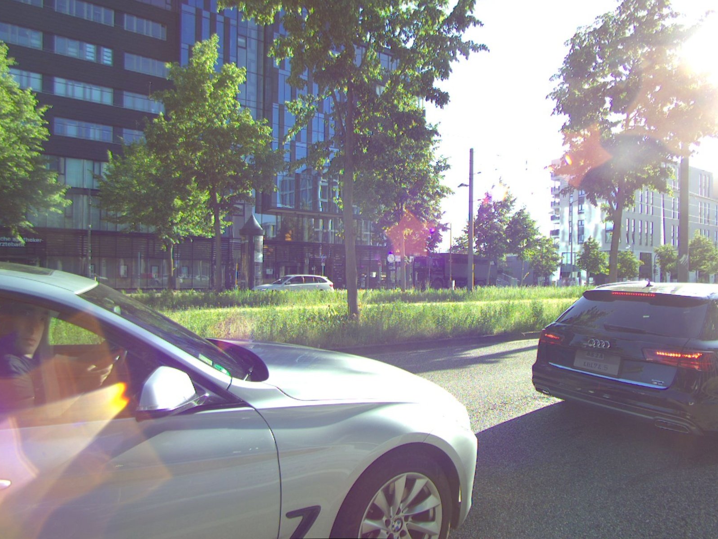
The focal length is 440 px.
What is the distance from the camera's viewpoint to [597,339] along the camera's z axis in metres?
4.26

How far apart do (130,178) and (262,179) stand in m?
15.1

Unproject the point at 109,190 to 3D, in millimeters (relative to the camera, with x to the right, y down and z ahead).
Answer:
(-15916, -4850, 27641)

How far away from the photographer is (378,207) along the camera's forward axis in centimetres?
2294

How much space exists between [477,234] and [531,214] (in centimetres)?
1415

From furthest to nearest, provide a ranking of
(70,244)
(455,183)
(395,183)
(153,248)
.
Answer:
1. (153,248)
2. (70,244)
3. (455,183)
4. (395,183)

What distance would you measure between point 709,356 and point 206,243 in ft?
143

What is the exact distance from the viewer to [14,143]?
22.3 metres

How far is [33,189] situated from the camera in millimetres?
23946

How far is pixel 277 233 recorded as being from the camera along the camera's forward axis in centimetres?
5778

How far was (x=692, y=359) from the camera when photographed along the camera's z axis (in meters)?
3.82

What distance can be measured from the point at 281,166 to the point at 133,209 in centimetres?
2152

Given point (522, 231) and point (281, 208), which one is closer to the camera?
point (522, 231)

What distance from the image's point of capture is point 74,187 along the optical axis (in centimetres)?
3697

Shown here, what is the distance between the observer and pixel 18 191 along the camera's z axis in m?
22.9

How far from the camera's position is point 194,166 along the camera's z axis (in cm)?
2007

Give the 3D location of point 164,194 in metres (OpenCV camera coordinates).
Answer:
(-7.73, -2.86, 17.24)

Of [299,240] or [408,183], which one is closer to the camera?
[408,183]

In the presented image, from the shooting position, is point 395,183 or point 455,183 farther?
point 455,183

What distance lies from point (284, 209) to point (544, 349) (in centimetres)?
4382

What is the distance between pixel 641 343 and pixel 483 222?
43.2 metres

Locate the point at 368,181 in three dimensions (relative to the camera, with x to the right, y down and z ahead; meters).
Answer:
(0.45, -4.07, 21.38)

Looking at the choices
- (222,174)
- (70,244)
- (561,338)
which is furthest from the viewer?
(70,244)
